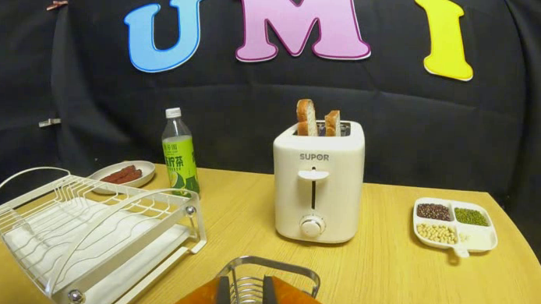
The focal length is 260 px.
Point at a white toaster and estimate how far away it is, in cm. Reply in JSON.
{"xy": [316, 161], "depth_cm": 30.0}
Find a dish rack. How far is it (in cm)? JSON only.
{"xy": [95, 243], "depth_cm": 35.1}
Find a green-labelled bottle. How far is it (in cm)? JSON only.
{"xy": [178, 142], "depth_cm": 45.9}
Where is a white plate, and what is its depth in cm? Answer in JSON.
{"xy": [143, 165], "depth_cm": 71.7}
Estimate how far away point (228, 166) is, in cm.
74.8
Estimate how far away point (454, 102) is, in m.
0.480
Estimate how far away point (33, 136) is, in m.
0.750
